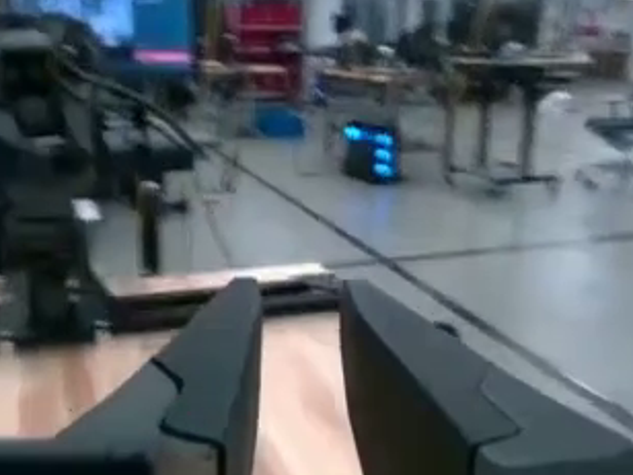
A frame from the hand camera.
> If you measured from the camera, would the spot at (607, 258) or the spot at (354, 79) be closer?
The spot at (607, 258)
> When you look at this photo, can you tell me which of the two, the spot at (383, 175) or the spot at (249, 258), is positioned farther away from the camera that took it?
The spot at (383, 175)
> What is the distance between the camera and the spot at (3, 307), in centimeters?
About 78 centimeters
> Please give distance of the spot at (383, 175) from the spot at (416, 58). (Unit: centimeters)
About 114 centimeters
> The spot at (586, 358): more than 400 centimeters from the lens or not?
Nope
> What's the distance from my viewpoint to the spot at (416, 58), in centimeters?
About 600 centimeters
